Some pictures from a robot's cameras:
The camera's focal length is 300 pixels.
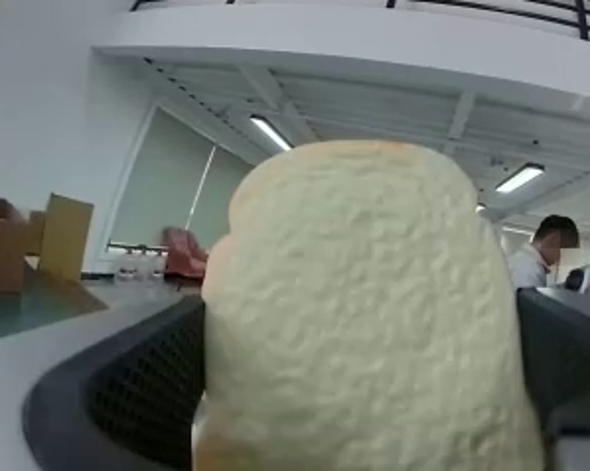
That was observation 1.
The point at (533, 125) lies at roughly 2.00 m from the camera.
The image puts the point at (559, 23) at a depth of 1.24 m.
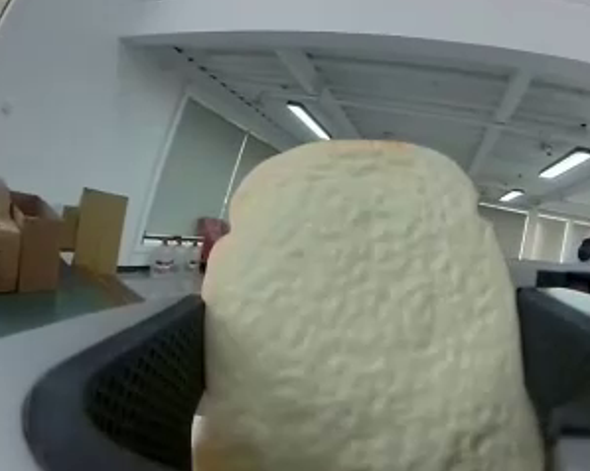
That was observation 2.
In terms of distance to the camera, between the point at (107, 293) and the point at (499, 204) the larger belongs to the point at (499, 204).
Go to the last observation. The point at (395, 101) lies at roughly 2.79 m from the camera.
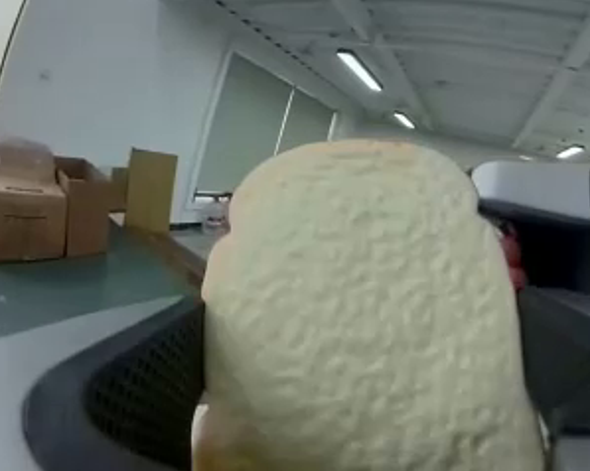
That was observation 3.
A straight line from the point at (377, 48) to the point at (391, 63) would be 0.45 m long.
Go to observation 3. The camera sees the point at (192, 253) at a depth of 3.23 m.
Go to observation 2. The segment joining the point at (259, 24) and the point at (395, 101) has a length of 1.67 m.
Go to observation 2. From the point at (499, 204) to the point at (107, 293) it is 7.17 m.
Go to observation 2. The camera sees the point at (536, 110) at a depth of 2.00 m.
